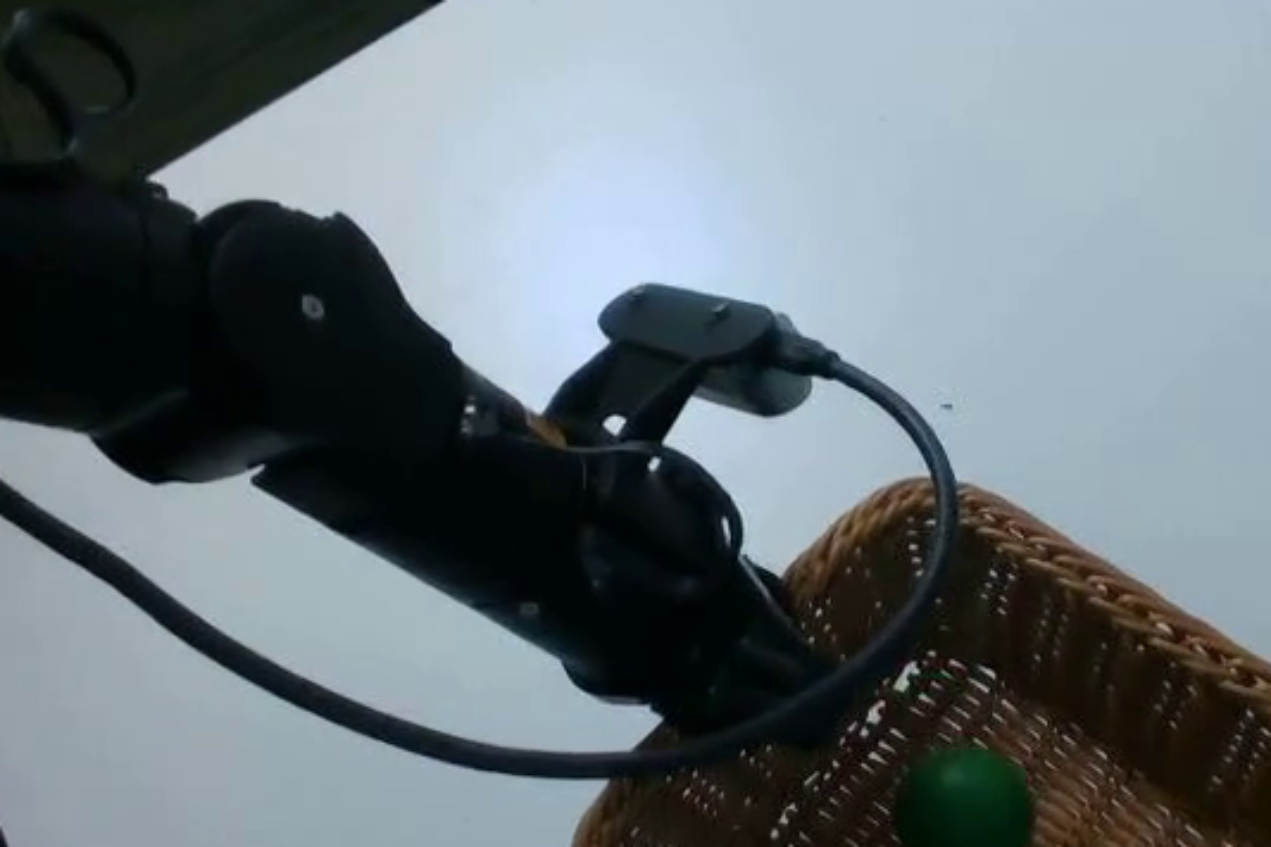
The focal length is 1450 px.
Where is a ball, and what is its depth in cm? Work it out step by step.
Pixel: (967, 812)
Endpoints: (897, 826), (1031, 806)
Size in the image = √((1031 − 897)² + (826 − 806)²) = 135 px
Real size ≈ 4.6 cm
Depth = focal length × real size / size in the image = 1450 × 4.6 / 135 = 49.4 cm
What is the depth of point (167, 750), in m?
0.614
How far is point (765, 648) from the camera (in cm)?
40.9
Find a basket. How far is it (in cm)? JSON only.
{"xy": [1112, 598], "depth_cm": 47.3}
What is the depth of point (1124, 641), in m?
0.475
